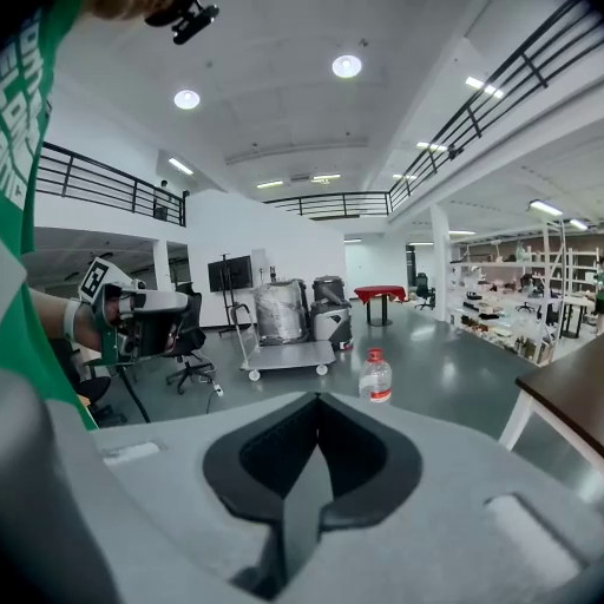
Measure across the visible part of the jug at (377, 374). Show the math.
Real span ≈ 22.0 cm
Edges: (361, 373), (391, 376)
Span in the image = √((391 - 361)² + (376 - 373)²) = 30 px
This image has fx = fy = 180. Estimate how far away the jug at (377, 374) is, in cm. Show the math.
Distance from the camera = focal length · real span / span in the image = 180 · 22.0 / 30 = 132.0 cm
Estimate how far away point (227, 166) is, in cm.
598.2
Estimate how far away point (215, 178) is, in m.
5.380
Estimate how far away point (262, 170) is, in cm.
667.5
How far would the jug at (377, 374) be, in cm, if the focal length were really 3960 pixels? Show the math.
Distance from the camera = focal length · real span / span in the image = 3960 · 22.0 / 30 = 2904.0 cm
